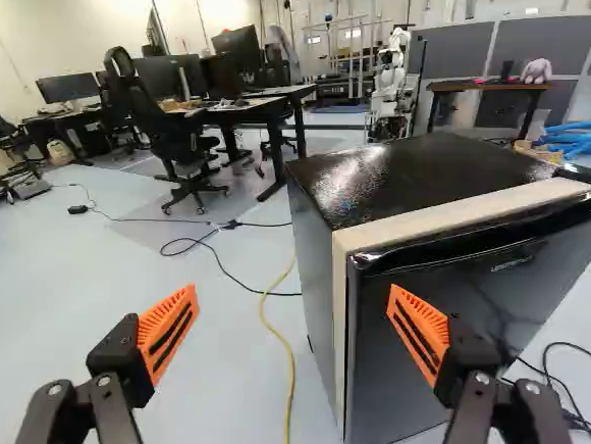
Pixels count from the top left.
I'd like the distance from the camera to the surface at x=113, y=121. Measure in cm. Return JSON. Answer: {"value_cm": 389.8}
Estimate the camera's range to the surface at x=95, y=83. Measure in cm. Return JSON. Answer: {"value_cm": 391.9}
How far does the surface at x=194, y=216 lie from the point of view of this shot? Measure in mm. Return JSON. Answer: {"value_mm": 2156}
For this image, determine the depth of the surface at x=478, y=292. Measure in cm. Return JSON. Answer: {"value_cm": 37.1}
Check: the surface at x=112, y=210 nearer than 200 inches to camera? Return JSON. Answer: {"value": true}
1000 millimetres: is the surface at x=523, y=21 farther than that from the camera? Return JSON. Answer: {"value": true}
